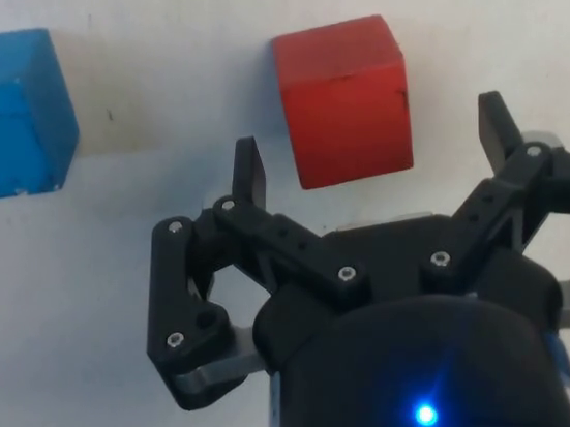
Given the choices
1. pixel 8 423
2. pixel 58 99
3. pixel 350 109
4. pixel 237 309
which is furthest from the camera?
pixel 8 423

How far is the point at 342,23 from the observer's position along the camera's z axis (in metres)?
0.272

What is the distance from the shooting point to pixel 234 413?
430mm

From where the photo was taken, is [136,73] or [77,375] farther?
[77,375]

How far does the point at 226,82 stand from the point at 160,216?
0.083 meters

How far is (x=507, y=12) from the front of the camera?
0.278 metres

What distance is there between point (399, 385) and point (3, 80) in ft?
0.608

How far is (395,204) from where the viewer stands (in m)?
0.336

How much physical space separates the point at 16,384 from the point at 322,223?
21.8 centimetres

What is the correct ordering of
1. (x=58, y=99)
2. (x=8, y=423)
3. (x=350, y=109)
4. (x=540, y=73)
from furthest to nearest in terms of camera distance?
1. (x=8, y=423)
2. (x=540, y=73)
3. (x=58, y=99)
4. (x=350, y=109)

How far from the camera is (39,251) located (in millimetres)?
334

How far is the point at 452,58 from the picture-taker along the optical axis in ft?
0.946

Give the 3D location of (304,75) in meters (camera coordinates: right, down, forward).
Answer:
(0.007, -0.052, 0.236)

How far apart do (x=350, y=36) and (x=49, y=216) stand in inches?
6.90

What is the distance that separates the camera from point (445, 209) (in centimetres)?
34.0

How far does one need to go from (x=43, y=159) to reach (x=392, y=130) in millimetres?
135

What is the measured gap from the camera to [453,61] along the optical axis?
289 millimetres

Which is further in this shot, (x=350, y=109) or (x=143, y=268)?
(x=143, y=268)

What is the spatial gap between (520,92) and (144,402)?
0.297 meters

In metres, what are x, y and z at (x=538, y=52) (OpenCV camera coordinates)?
(0.116, -0.074, 0.290)

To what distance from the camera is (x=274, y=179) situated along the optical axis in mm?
319

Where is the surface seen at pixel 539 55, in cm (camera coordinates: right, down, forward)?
(11.7, -7.3, 29.1)

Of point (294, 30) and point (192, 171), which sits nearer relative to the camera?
point (294, 30)
